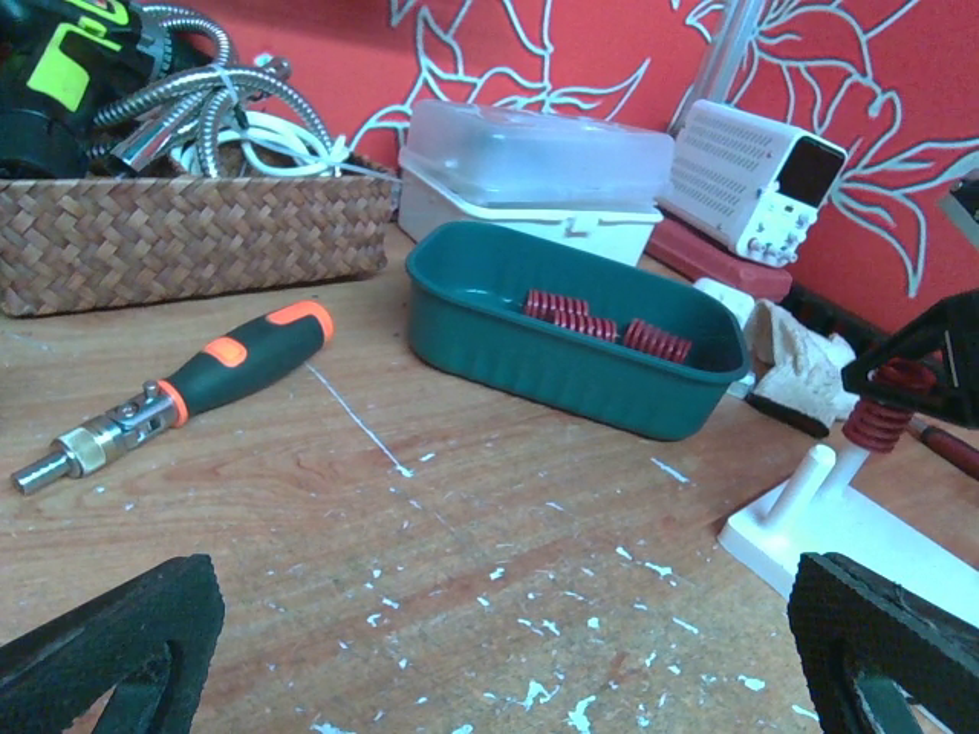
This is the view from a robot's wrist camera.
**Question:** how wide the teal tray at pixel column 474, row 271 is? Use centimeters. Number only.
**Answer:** 21.2

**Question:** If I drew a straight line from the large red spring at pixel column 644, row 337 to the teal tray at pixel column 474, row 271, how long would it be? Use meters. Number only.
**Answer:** 0.155

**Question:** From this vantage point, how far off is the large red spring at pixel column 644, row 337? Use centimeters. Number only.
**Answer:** 49.1

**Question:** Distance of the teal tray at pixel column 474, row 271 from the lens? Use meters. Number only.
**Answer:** 0.518

